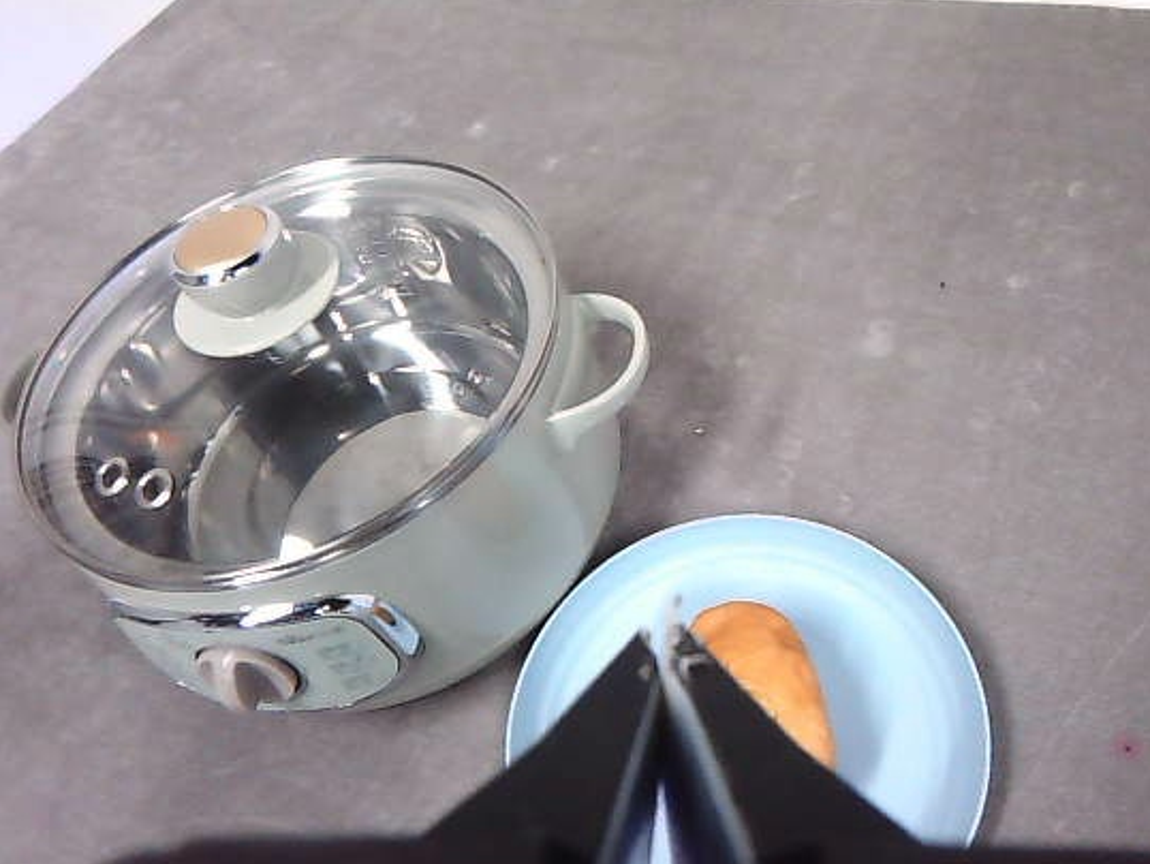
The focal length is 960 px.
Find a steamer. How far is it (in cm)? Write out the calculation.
Location: (531, 527)
Edges: (137, 645), (536, 222)
Apparent size = sqrt((536 - 137)**2 + (645 - 222)**2) = 581 px
True size ~ 23.5 cm
Depth = focal length * true size / apparent size = 960 * 23.5 / 581 = 38.8 cm
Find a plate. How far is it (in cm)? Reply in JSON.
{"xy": [905, 683], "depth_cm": 42.3}
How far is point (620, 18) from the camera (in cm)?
79.1
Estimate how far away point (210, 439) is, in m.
0.488
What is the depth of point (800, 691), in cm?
37.7
